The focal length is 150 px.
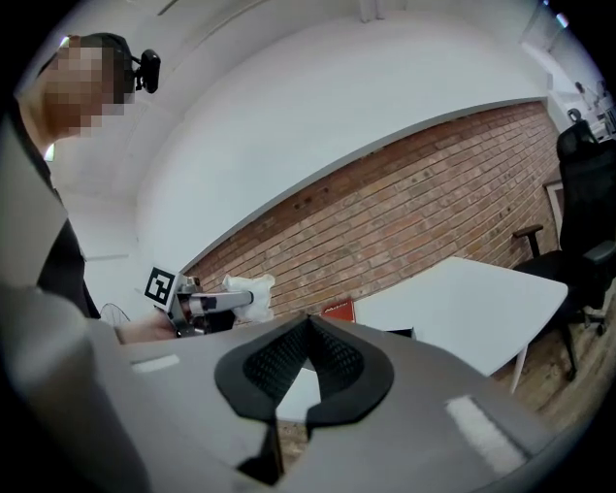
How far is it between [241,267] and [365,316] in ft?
2.807

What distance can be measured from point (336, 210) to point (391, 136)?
0.476m

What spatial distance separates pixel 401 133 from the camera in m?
0.544

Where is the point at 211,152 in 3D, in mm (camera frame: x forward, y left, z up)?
(844, 699, 677)

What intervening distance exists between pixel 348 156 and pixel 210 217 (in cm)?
91.1

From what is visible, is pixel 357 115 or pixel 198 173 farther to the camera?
pixel 198 173

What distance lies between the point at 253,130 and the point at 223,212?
1.790 ft

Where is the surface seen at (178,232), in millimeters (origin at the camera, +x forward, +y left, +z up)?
(1014, 1113, 117)

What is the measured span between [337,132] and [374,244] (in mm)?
598

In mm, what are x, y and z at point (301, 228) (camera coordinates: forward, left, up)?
(840, 39, 104)

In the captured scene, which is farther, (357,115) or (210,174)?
(210,174)

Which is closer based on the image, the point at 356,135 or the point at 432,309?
the point at 432,309

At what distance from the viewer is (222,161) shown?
813 mm

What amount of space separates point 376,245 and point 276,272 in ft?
1.997

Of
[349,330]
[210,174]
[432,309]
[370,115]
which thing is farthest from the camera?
[210,174]

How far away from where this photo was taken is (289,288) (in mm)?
885

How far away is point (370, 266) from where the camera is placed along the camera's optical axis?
2.407ft

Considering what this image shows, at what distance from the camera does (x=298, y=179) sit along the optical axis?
679 millimetres

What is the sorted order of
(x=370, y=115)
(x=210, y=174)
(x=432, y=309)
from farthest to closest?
(x=210, y=174) → (x=370, y=115) → (x=432, y=309)

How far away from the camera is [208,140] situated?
2.813 ft

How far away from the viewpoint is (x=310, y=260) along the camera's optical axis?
83.3 centimetres

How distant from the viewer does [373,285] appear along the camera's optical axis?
2.401ft

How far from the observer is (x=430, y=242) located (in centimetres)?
62.9
